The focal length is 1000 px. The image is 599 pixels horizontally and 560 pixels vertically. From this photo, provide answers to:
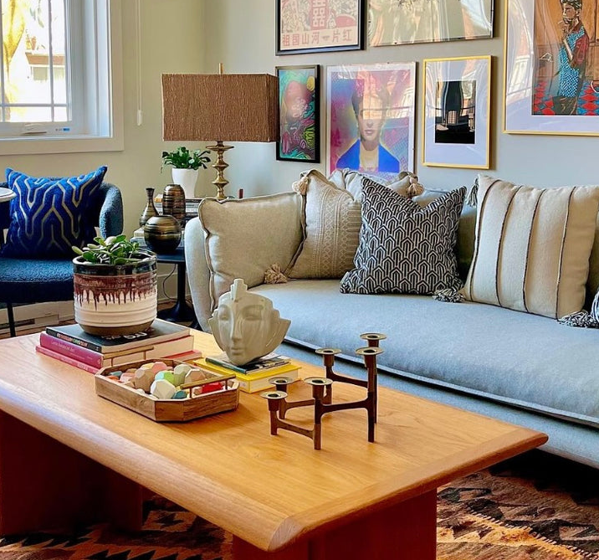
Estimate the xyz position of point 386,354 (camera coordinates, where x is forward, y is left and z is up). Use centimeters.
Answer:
(312, -27, -23)

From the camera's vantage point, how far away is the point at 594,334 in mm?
2987

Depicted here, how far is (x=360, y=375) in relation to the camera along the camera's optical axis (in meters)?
3.21

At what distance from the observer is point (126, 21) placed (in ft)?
16.4

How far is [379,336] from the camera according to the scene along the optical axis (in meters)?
2.05

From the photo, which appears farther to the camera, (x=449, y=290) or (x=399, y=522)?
(x=449, y=290)

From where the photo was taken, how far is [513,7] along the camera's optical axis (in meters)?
3.84

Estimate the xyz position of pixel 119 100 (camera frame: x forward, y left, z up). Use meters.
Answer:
(5.02, 0.90, 0.90)

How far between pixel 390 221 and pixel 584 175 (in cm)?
74

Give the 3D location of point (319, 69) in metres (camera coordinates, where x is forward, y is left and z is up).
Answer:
(4.67, -0.09, 0.96)

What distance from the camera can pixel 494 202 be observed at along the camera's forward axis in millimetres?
3426

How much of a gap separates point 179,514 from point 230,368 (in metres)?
0.58

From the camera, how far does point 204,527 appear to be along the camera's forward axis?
102 inches

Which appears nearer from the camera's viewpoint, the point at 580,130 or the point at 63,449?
the point at 63,449

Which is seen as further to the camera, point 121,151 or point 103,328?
point 121,151

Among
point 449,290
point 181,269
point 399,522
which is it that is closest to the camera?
point 399,522

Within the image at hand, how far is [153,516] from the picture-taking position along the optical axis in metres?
2.66

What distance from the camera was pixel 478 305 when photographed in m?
3.41

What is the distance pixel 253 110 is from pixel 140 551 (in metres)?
2.47

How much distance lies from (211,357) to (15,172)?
2.30 meters

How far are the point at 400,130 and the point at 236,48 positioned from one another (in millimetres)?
1260

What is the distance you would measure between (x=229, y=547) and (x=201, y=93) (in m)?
2.42

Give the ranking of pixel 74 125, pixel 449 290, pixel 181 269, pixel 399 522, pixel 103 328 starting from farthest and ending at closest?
1. pixel 74 125
2. pixel 181 269
3. pixel 449 290
4. pixel 103 328
5. pixel 399 522
